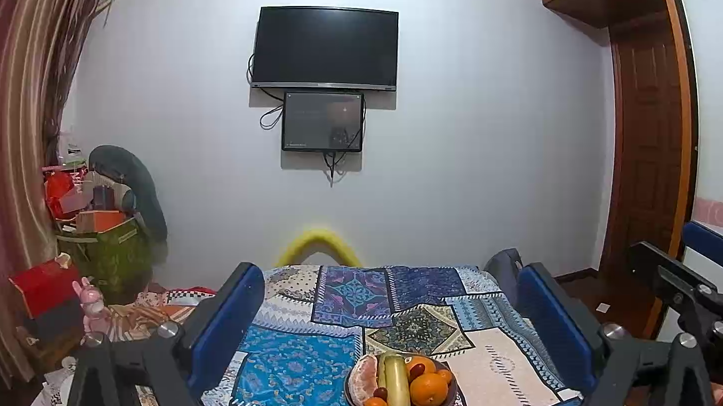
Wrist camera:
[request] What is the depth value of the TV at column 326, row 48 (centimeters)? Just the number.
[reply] 140.5
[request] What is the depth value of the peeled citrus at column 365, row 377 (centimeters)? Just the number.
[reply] 42.2
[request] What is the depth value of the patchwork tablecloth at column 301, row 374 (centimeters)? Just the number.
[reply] 45.9
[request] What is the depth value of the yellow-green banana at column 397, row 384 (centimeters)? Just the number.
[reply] 40.4
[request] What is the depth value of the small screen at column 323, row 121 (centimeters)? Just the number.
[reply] 143.3
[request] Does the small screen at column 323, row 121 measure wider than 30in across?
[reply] No
